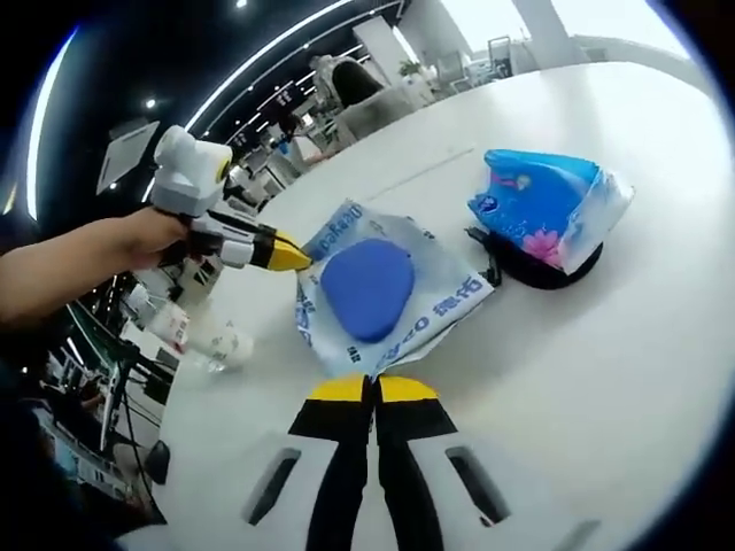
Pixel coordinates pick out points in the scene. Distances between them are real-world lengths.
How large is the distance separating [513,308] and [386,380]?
102 mm

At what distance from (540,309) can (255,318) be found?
1.163 feet

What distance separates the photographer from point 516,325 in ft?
0.44

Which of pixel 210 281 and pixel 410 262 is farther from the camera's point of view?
pixel 210 281

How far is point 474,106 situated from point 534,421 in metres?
0.69

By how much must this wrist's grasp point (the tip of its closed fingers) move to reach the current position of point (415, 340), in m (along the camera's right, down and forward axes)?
(0.012, -0.019, -0.006)

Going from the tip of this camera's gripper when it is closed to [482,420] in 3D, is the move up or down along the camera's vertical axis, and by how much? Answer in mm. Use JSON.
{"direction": "down", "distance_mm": 29}

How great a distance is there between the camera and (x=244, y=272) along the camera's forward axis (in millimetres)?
523

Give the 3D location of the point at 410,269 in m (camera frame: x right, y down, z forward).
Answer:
(0.027, -0.001, 0.167)

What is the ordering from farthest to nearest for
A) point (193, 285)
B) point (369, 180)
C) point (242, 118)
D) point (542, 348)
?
point (193, 285) > point (242, 118) > point (369, 180) > point (542, 348)

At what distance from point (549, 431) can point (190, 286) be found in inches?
236.05

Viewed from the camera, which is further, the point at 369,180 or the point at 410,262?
the point at 369,180

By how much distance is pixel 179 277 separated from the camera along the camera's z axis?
170.21 inches

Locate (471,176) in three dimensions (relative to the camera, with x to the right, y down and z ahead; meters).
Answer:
(0.129, -0.122, 0.278)

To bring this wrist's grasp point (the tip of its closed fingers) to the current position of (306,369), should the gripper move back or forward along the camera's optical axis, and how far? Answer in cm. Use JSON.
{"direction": "forward", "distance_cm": 8.3}

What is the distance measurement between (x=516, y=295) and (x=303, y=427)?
15.2 centimetres

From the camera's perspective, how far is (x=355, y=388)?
0.301ft

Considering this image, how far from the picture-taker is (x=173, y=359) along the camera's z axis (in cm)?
117.1

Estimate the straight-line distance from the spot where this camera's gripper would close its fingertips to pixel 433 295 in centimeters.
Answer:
5.0

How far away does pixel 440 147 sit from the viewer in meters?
0.39

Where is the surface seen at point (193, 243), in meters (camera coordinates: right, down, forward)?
(-0.162, -0.025, 0.178)

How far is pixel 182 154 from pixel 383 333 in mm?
213

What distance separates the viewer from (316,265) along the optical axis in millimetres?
243

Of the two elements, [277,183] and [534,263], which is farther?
[277,183]

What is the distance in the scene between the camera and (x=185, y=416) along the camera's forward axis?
10.48 inches

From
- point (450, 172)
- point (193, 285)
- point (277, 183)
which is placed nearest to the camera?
point (450, 172)

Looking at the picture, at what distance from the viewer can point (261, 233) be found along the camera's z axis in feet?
0.74
